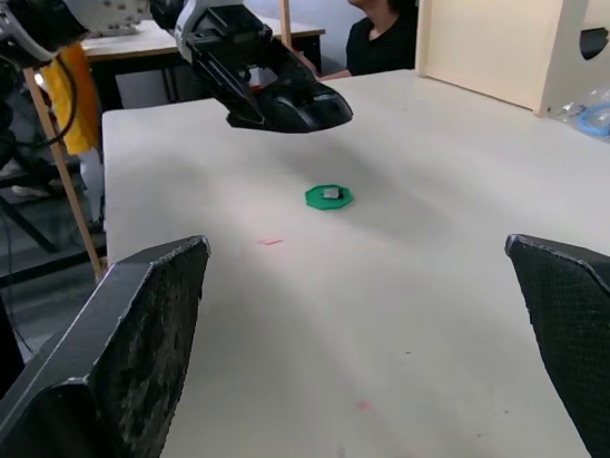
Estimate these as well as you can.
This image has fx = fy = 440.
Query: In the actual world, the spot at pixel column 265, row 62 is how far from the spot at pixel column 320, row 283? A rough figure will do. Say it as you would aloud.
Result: Seven inches.
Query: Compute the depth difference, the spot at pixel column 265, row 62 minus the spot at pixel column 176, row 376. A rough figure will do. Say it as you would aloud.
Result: Eleven inches.
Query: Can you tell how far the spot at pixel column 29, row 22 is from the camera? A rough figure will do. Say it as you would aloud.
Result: Fourteen inches.
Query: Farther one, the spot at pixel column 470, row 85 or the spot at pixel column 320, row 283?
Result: The spot at pixel column 470, row 85.
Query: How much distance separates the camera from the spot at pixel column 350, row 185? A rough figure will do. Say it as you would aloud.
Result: Eighteen inches.
